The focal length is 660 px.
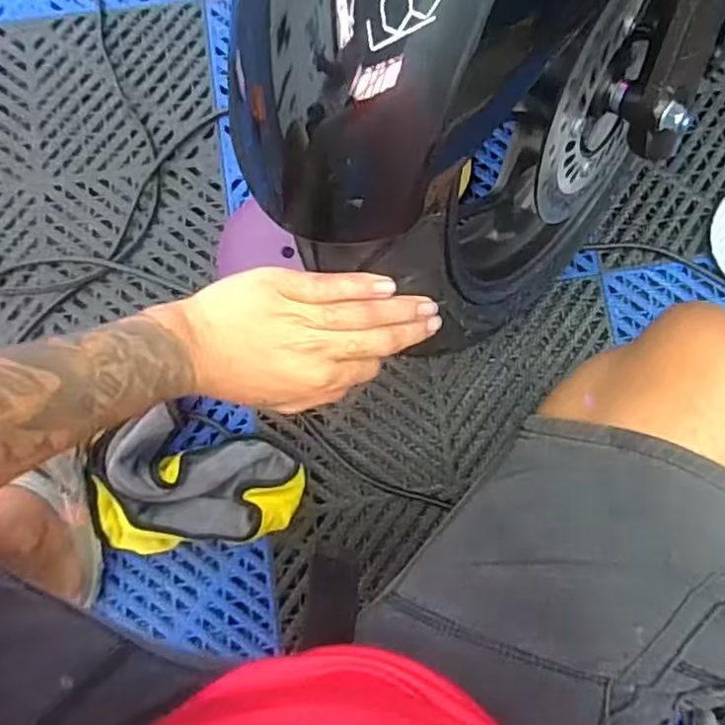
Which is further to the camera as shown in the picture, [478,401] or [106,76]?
[106,76]

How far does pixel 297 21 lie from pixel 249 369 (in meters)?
0.190

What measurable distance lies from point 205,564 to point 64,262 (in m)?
0.366

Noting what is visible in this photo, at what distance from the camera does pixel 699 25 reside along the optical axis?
1.270 feet

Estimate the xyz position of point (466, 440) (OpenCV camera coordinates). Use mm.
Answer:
(118, 82, 725)

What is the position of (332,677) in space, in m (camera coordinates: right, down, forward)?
(-0.010, 0.160, 0.370)

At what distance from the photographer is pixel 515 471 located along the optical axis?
427mm

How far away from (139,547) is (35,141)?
47.0cm

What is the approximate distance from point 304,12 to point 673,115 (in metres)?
0.284

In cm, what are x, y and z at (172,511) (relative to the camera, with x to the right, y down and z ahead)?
(-18.1, 14.3, 72.9)

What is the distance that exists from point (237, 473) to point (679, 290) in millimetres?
520

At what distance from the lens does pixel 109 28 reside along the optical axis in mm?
802

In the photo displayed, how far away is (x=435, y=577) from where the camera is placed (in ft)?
1.421

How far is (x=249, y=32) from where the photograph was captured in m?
0.311

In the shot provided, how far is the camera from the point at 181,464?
2.435 ft

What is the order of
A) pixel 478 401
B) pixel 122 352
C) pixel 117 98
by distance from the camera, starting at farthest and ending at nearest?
pixel 117 98
pixel 478 401
pixel 122 352

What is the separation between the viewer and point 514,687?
0.380 meters

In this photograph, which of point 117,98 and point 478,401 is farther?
point 117,98

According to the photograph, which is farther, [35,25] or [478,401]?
[35,25]

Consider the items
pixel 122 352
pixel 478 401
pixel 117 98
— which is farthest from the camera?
pixel 117 98

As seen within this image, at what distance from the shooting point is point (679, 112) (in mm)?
428

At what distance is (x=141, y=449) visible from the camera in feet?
2.376

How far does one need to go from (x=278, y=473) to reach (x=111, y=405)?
1.292 feet
